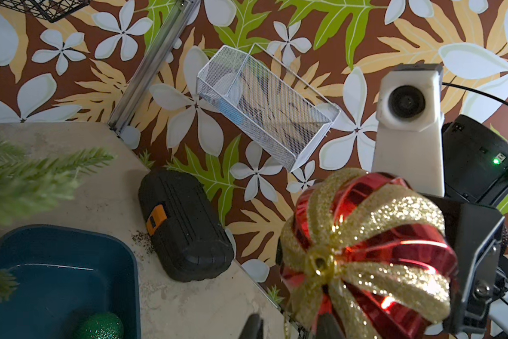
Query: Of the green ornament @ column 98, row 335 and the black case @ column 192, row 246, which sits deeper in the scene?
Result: black case
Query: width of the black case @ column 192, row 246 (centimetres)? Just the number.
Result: 14.3
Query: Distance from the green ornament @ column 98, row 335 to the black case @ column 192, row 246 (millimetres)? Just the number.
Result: 209
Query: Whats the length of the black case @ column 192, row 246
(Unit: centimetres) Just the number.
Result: 25.4
